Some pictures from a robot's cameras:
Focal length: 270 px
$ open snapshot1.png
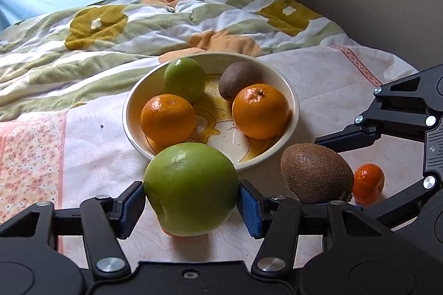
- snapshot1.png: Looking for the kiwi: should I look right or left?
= right
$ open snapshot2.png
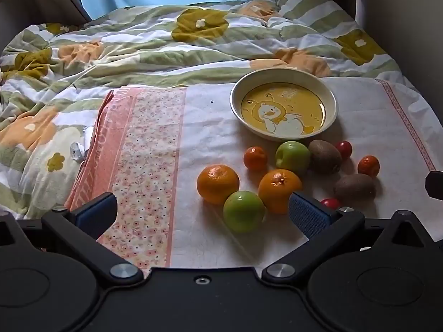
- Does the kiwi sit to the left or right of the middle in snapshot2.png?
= right
